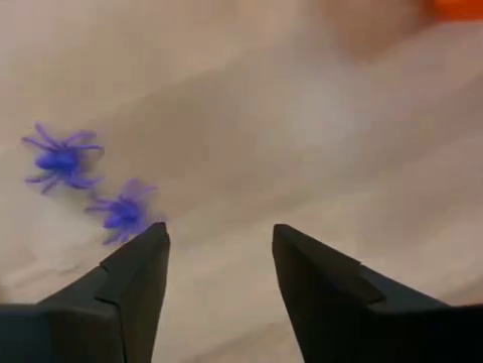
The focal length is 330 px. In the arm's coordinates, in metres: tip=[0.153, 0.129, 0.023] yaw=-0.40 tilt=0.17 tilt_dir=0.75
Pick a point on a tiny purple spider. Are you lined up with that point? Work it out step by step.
Tiny purple spider: at (59, 161)
Going straight down, the gripper lands at: (212, 211)
Error right in the picture ~ -0.063 m
Error up in the picture ~ 0.024 m
Picture right, in the arm's axes = (cos(yaw), sin(yaw)) = (cos(-0.40), sin(-0.40)) = (0.921, -0.389)
Picture up, in the arm's axes = (-sin(yaw), cos(yaw)) = (0.389, 0.921)
Move = error right * picture right + error up * picture up = -0.063 * (0.921, -0.389) + 0.024 * (0.389, 0.921) = (-0.049, 0.047) m
New position = tip + move = (0.153, 0.129) + (-0.049, 0.047) = (0.104, 0.176) m
Distance to move = sqrt((-0.049)**2 + 0.047**2) = 0.068 m
Lined up (within 0.02 m)? 0.068 >= 0.02, so no
